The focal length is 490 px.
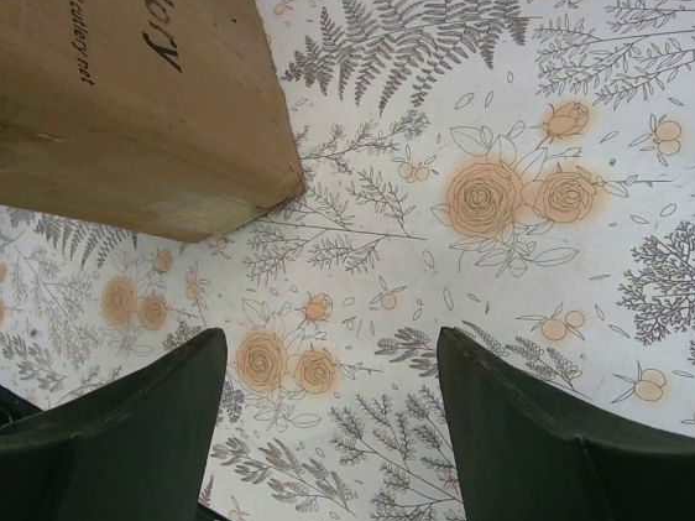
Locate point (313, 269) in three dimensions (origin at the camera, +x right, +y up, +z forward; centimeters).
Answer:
(-2.2, -0.6, 30.7)

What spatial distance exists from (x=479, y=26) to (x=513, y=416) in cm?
25.2

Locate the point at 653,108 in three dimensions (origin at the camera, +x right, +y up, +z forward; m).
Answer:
(0.146, 0.072, 0.235)

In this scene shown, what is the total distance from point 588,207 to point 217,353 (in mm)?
195

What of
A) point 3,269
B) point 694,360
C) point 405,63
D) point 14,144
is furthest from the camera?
point 3,269

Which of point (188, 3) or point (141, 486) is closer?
point (141, 486)

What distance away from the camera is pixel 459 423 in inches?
4.94

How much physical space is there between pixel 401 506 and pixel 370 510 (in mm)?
19

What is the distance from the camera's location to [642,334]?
22.6cm

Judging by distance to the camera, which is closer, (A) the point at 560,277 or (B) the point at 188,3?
(A) the point at 560,277

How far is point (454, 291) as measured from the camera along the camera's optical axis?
267 millimetres

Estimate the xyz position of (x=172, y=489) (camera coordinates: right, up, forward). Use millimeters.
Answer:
(-37, -49, 101)

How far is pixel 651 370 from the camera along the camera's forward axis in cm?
22.3

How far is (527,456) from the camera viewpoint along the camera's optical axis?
81mm

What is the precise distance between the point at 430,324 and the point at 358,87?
0.506 feet

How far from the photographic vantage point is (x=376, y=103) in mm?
301

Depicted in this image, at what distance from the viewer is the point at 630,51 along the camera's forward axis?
0.24 metres

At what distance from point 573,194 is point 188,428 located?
21.5 cm

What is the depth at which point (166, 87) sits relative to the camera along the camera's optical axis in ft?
0.73

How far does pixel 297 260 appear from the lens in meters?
0.31

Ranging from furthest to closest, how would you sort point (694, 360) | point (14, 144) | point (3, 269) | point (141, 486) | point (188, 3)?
point (3, 269) → point (188, 3) → point (694, 360) → point (14, 144) → point (141, 486)

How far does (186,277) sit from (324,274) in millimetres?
116
